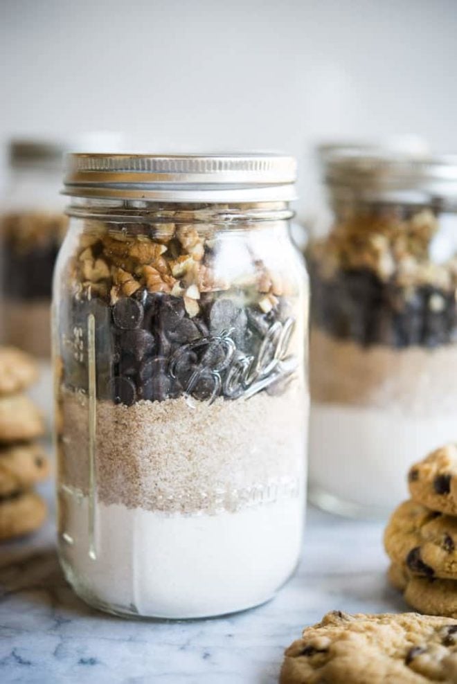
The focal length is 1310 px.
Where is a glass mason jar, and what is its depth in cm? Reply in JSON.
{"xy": [181, 383], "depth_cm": 50.3}
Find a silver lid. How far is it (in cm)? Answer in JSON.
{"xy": [182, 178], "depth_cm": 48.9}
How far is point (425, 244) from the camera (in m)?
0.609
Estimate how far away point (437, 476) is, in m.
0.529
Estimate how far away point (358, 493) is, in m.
0.643
